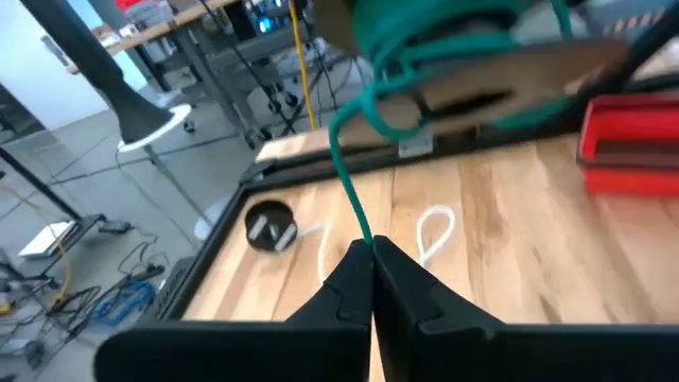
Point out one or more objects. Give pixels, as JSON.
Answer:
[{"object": "teal-green cord", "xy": [350, 202]}]

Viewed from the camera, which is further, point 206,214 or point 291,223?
point 206,214

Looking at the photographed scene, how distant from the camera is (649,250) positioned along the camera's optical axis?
0.295m

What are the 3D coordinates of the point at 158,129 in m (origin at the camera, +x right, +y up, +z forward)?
(-0.847, 0.297, 1.577)

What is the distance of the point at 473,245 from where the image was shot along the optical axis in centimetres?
36.7

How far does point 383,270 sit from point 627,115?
44.2 cm

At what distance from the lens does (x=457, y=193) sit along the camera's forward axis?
0.433 m

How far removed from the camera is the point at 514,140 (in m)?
0.458

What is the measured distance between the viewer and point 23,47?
408.1cm

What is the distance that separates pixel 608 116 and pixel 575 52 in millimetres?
417

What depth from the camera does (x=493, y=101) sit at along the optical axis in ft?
0.275

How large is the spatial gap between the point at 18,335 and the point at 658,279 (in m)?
2.699

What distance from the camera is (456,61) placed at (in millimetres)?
67

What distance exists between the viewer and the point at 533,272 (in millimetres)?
320

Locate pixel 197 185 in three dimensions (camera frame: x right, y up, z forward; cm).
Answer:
(-104.5, 6.6, 248.4)

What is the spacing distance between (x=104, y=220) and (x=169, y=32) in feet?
4.523

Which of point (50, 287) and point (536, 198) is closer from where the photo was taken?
point (536, 198)

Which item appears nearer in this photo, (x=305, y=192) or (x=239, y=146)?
(x=305, y=192)
